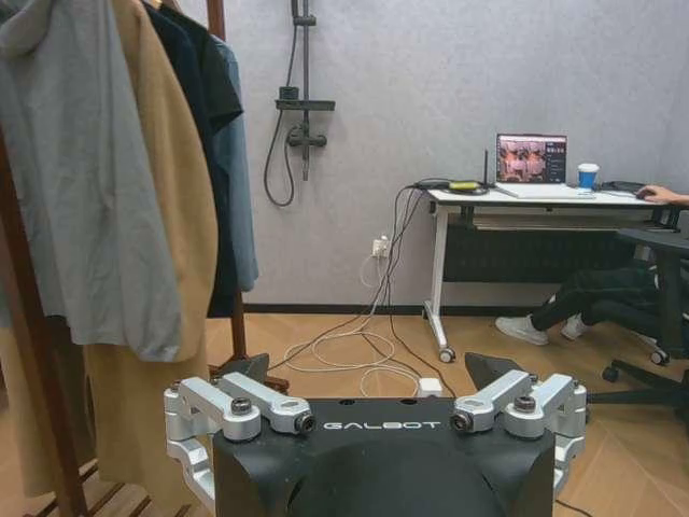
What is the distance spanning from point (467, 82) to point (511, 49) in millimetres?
243

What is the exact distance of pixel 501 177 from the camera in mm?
1751

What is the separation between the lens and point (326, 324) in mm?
2039

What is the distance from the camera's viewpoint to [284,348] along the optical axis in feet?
5.965

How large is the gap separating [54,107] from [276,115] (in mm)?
1320

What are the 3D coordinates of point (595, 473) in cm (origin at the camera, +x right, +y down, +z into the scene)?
(78.6, 66.7, 116.7)

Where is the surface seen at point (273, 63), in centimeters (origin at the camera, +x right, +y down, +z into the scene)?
(-28.5, -86.6, 175.8)

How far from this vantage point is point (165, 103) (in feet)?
2.096

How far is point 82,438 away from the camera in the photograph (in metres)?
0.880

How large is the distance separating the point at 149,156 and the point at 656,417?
72.17 inches

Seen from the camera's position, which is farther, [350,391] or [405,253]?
[405,253]

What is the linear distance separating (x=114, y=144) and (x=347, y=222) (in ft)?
4.854

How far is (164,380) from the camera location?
74.5 cm

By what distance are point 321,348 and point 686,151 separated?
6.403 ft

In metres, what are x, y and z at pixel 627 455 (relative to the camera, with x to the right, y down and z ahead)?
(0.936, 0.649, 1.240)

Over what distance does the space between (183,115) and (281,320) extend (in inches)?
60.67

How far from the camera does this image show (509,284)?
2122 mm

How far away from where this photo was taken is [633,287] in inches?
51.77

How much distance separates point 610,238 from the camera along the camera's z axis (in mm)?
1865

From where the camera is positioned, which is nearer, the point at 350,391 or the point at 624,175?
the point at 350,391
